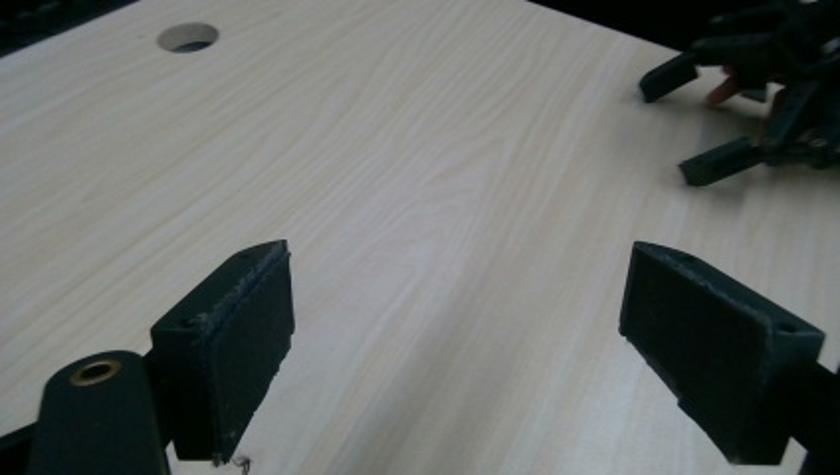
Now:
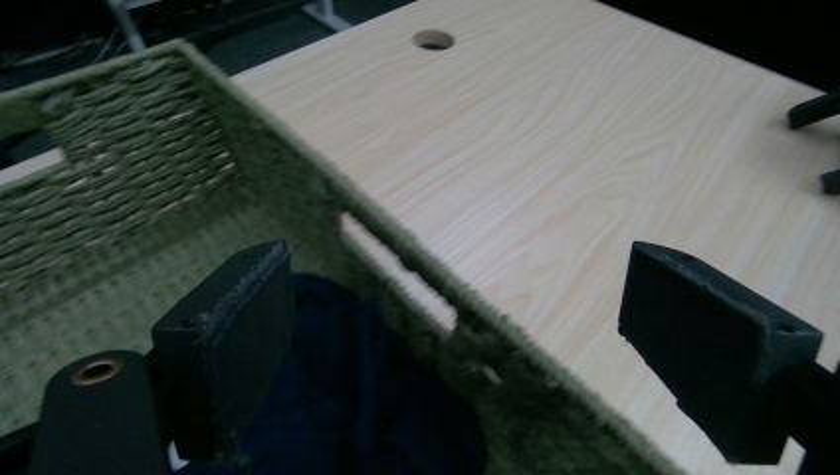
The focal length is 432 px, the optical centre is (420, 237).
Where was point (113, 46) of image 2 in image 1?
out of view
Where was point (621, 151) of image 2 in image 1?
[431, 165]
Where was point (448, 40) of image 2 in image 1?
[211, 35]
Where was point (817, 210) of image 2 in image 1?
[680, 210]
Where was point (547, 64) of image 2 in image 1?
[344, 52]
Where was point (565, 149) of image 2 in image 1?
[353, 174]
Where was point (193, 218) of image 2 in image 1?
out of view
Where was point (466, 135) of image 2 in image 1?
[208, 176]
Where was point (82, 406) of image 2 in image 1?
on the gripper
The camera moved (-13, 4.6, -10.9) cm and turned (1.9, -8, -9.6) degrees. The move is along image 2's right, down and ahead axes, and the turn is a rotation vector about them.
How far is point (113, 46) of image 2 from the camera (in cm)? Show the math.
In image 1: out of view, so can't triangulate
Estimated depth ≈ 157.3 cm
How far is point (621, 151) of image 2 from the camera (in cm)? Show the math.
In image 1: (431, 165)
Lens distortion: small
With the camera's turn undone = (431, 165) rotated by (-1.9, 8, 9.6) degrees = (502, 187)
Disparity in x = 502 - 621 = -119 px
Pixels from centre = 502 - 420 = 82 px
Depth = (focal length · move right - pixels from centre · move ahead) / disparity = (432 · (-13) - 82 · (-10.9)) / (-119) = (-5616 - (-893.8)) / (-119) = -4722.2 / (-119) = 39.7 cm
